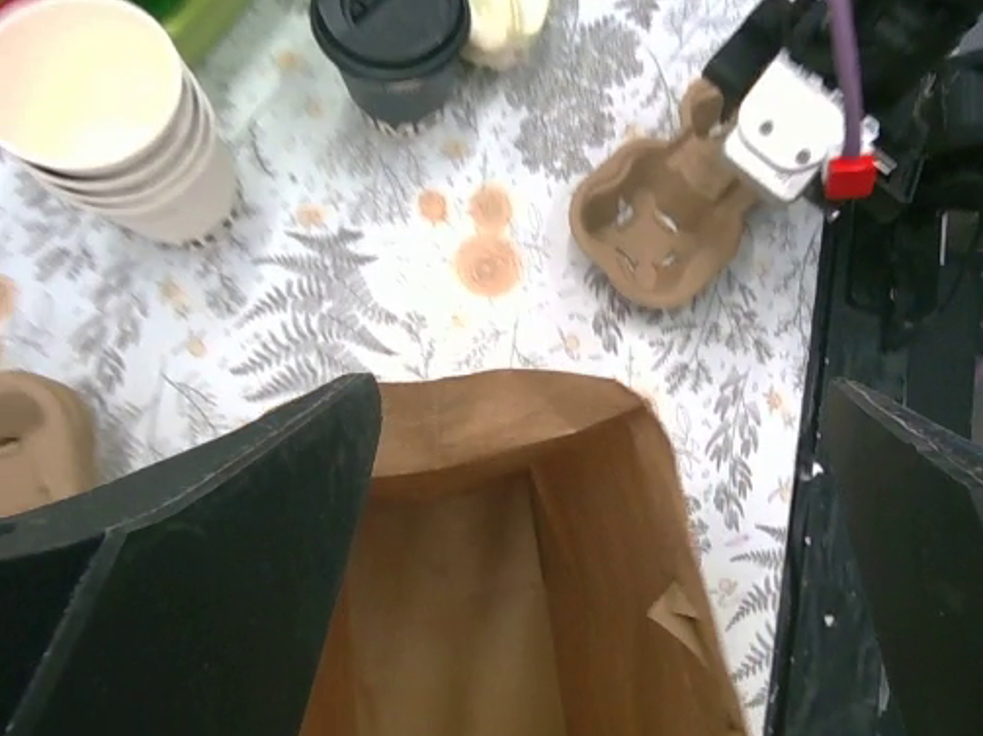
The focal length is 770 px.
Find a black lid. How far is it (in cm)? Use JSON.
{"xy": [391, 14], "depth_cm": 42.6}
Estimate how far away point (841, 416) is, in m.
0.142
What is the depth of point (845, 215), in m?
0.584
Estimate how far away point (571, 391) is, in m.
0.218
